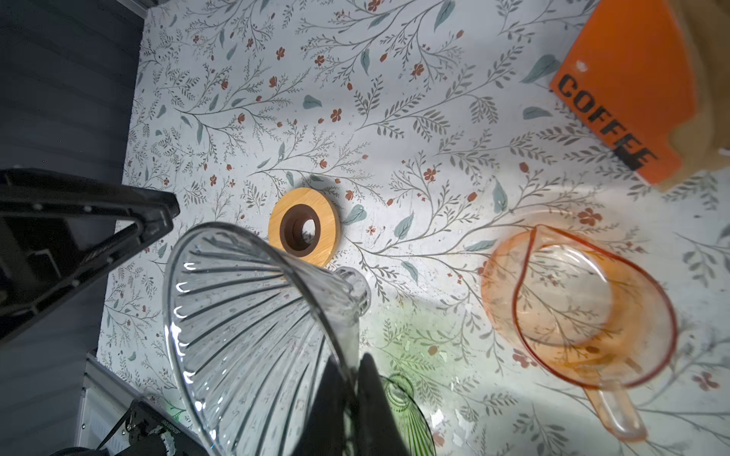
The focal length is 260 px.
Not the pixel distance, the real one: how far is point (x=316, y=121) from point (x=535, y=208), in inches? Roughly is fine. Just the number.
11

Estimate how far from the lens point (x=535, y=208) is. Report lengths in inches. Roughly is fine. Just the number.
9

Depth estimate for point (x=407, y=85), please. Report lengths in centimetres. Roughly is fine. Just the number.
29

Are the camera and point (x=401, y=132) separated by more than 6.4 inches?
yes

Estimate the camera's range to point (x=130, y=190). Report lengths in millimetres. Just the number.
166

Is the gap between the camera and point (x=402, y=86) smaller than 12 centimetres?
no

